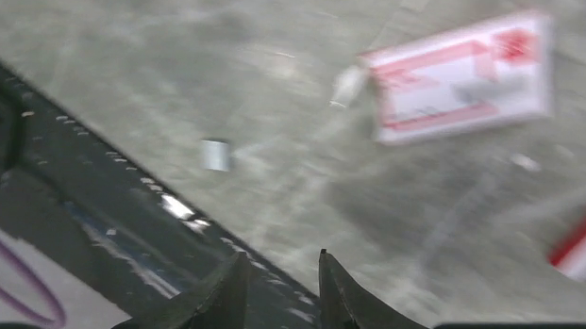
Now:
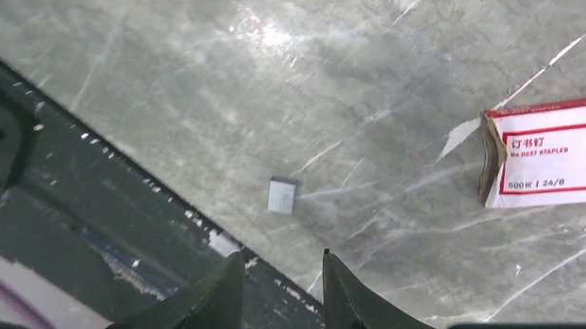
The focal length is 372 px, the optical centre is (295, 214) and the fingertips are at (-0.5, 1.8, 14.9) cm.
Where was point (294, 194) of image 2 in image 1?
[227, 152]
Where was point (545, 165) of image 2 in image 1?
[425, 99]
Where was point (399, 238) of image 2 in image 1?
[320, 186]
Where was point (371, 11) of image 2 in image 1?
out of view
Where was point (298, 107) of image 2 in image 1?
[217, 73]
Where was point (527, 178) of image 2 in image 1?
[412, 113]
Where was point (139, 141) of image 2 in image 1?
[102, 118]
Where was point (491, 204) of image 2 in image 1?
[388, 142]
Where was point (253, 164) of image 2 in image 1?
[191, 128]
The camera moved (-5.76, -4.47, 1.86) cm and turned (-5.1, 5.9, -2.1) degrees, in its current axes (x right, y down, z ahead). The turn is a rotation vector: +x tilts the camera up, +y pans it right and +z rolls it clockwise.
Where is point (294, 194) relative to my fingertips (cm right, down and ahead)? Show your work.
Same point in image 1: (227, 152)
Lens distortion: small
With the camera's turn undone = (227, 152) rotated by (5.1, -5.9, 2.1) degrees = (188, 112)
Parallax in x = 188 − 294 = -106 px
Pixels from centre = 188 − 295 = -107 px
Depth = (focal length × move right − pixels from centre × move ahead) ÷ parallax = (372 × (-5.76) − (-107) × 1.86) ÷ (-106) = (-2142.72 − (-199.02)) ÷ (-106) = -1943.7 ÷ (-106) = 18.3 cm
Right of the camera = (x − centre x) × depth ÷ focal length = (294 − 295) × 18.3 ÷ 372 = 0.0 cm
Down from the camera = (y − centre y) × depth ÷ focal length = (194 − 214) × 18.3 ÷ 372 = -1.0 cm
From the fingertips = (right, down, depth) − fingertips = (0.0, -1.0, 18.3) − (-0.5, 1.8, 14.9) = (0.5, -2.8, 3.4) cm
Would closing now pinch that exact spot? no
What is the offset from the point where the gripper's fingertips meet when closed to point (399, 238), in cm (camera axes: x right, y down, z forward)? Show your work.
Same point in image 1: (320, 186)
Lens distortion: small
With the camera's turn undone = (320, 186) rotated by (5.1, -5.9, 2.1) degrees = (283, 153)
Parallax in x = 283 − 399 = -116 px
Pixels from centre = 283 − 295 = -12 px
Depth = (focal length × move right − pixels from centre × move ahead) ÷ parallax = (372 × (-5.76) − (-12) × 1.86) ÷ (-116) = (-2142.72 − (-22.32)) ÷ (-116) = -2120.4 ÷ (-116) = 18.3 cm
Right of the camera = (x − centre x) × depth ÷ focal length = (399 − 295) × 18.3 ÷ 372 = 5.1 cm
Down from the camera = (y − centre y) × depth ÷ focal length = (238 − 214) × 18.3 ÷ 372 = 1.2 cm
From the fingertips = (right, down, depth) − fingertips = (5.1, 1.2, 18.3) − (-0.5, 1.8, 14.9) = (5.6, -0.6, 3.4) cm
Would closing now pinch that exact spot? no
